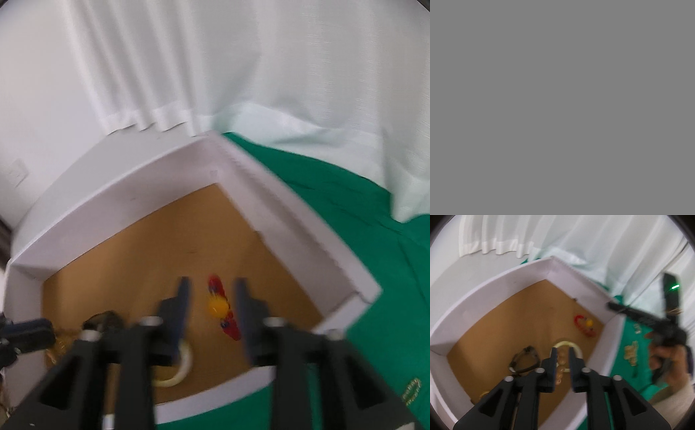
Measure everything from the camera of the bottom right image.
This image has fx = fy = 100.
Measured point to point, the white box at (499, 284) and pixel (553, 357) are 22.6 cm apart.
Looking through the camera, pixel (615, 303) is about 18.0 cm away.
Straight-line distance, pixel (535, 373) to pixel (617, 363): 32.3 cm.
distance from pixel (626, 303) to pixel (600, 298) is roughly 32.8 cm
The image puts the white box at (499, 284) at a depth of 20.7 cm.
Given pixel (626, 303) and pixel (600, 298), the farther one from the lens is pixel (626, 303).
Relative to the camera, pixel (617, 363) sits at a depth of 29.4 cm.
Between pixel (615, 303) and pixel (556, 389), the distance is 22.9 cm.
